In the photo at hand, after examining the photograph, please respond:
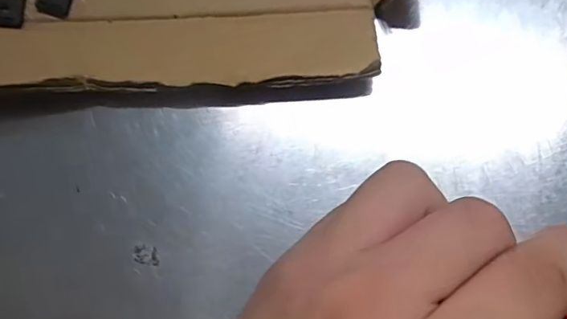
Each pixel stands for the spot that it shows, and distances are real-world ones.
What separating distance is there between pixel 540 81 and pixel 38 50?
1.178 ft

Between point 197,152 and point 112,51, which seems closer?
point 112,51

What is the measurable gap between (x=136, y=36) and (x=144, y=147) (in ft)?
0.711

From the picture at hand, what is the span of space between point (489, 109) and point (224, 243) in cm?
26.2

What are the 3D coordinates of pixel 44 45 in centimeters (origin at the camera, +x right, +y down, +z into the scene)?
(-9.8, -4.6, 19.5)

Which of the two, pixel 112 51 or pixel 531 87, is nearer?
pixel 112 51

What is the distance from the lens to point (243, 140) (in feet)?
1.474

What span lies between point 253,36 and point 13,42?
0.097 m

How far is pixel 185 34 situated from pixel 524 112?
311mm

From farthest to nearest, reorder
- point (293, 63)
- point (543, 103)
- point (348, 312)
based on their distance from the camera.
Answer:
point (543, 103) → point (293, 63) → point (348, 312)

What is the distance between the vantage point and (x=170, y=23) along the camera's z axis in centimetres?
20.0

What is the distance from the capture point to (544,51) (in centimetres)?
37.4

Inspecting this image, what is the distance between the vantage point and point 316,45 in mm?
193

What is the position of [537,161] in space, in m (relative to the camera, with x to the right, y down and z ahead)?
(0.210, 0.001, 0.397)

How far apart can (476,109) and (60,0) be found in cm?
33.6

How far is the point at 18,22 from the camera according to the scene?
0.650 feet

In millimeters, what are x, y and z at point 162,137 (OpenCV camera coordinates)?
(-104, -19, 410)

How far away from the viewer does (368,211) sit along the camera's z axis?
14.2 cm

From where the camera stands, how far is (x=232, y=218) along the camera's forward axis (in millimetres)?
451

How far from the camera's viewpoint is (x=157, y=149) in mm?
410

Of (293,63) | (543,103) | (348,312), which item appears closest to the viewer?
(348,312)

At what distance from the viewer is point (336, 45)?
0.634 feet
